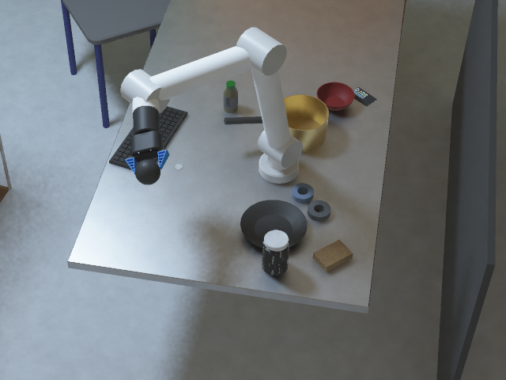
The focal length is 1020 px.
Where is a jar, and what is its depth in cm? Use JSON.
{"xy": [275, 252], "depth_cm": 277.3}
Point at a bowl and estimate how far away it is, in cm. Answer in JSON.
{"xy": [336, 95], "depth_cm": 338.0}
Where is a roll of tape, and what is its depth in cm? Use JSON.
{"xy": [317, 214], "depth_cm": 298.7}
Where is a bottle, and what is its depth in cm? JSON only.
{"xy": [230, 97], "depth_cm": 326.8}
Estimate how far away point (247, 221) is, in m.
2.97
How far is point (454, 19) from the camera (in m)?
4.78
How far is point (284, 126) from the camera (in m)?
2.95
